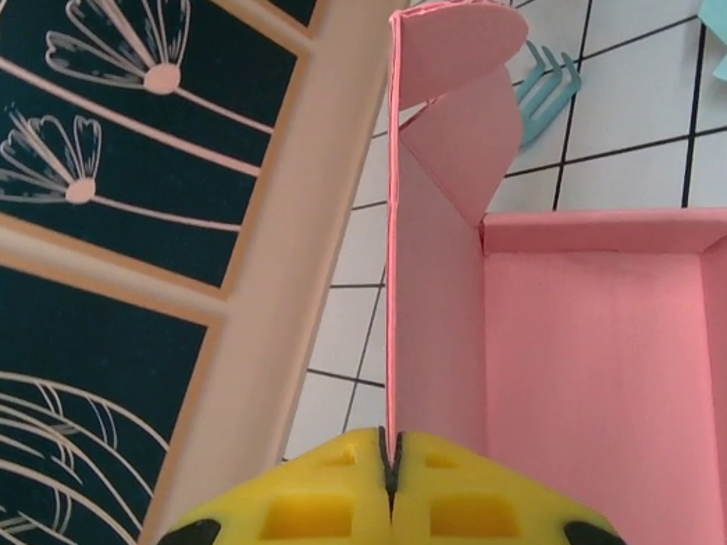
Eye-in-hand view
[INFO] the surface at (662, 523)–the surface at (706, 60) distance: 31.2 cm
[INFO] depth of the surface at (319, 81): 70.2 cm
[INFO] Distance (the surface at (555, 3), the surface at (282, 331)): 45.3 cm
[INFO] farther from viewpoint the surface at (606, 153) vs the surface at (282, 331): the surface at (282, 331)
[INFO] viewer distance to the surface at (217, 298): 61.6 cm
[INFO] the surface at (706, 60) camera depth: 36.3 cm
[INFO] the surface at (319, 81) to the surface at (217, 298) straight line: 30.5 cm
